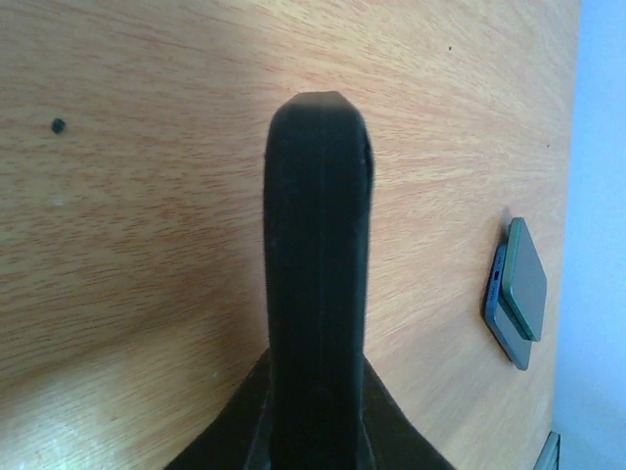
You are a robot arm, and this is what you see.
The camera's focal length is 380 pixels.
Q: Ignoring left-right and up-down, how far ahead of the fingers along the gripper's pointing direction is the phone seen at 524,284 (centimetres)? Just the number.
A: 21.2
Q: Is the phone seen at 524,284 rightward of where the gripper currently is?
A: yes
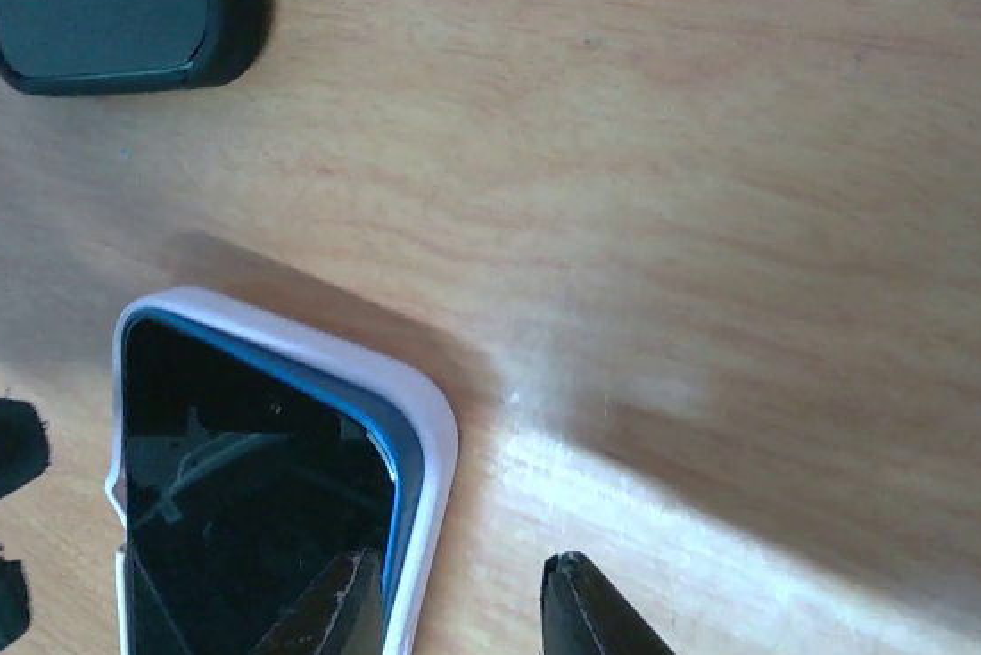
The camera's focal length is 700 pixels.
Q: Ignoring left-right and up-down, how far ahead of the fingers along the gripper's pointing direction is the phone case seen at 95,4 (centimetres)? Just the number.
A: 7.5
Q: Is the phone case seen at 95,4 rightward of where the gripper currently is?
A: no
